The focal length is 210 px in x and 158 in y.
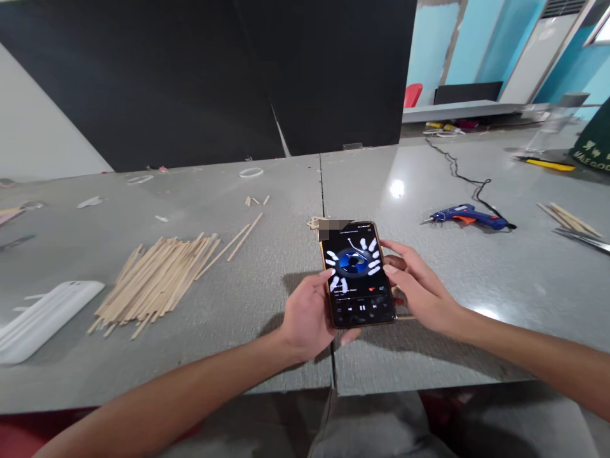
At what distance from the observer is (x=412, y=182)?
559 mm

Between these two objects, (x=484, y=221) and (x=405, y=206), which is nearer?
(x=484, y=221)

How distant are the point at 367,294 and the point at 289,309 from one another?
0.10 metres

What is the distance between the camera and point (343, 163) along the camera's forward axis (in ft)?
2.42

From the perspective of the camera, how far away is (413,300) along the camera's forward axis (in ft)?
0.67

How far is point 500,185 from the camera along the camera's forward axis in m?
0.47

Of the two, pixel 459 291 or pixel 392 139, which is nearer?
pixel 459 291

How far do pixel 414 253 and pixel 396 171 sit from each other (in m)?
0.51

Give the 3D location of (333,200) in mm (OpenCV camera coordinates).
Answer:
(78, -102, 554)

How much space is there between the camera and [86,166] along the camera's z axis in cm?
107.2

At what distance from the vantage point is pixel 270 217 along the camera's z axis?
0.54 m

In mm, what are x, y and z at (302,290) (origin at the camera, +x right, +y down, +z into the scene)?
(-1, 90, 232)

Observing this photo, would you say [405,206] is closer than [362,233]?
No

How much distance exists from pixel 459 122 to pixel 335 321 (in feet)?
4.10

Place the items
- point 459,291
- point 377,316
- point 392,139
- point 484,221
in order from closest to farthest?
point 377,316
point 459,291
point 484,221
point 392,139

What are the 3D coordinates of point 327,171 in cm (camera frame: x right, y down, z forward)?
(7.9, -26.1, 70.6)

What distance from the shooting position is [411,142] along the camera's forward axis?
0.81m

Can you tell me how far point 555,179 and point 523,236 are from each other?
331 millimetres

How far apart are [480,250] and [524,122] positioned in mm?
1067

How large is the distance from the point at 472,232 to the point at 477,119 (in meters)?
0.98

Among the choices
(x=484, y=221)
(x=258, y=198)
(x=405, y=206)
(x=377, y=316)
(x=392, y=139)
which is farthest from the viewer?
(x=392, y=139)

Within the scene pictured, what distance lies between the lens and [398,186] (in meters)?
0.55

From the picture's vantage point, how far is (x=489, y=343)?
18.7cm
